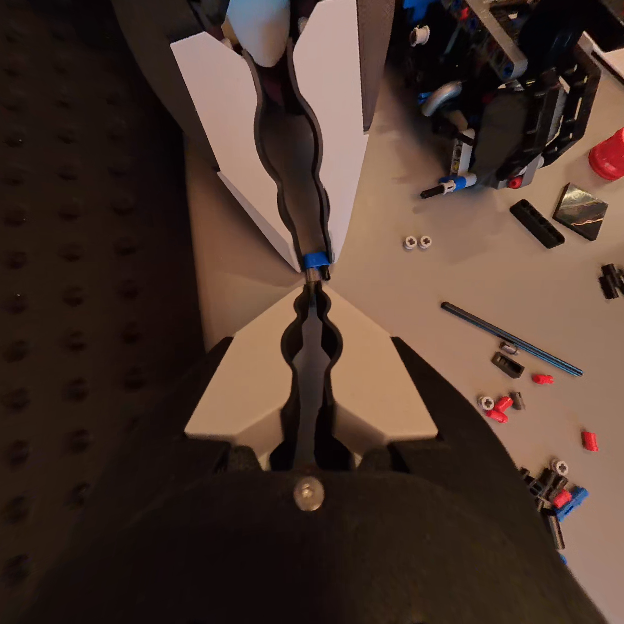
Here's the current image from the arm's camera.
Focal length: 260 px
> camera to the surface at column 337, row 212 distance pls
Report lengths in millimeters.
Roughly 130 millimeters from the viewpoint.
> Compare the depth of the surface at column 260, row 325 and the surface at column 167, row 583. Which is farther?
The surface at column 260, row 325 is further.
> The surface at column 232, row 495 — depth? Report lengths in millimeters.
I'd estimate 49 millimeters.
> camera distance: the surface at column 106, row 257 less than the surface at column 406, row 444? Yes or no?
No
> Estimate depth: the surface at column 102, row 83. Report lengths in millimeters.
Its depth is about 144 millimeters.
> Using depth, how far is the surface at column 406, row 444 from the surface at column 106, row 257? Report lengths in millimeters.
Around 151 millimeters, point to point.
